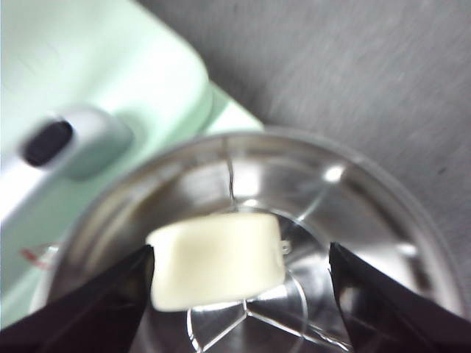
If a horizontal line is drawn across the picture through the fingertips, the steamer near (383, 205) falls above it.
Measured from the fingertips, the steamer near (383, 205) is 5.6 cm away.
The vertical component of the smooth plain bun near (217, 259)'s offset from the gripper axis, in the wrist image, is 0.6 cm down.
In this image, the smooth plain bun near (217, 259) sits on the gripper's left.
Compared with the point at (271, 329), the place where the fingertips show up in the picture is higher.
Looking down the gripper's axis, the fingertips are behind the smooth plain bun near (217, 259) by 0.6 cm.
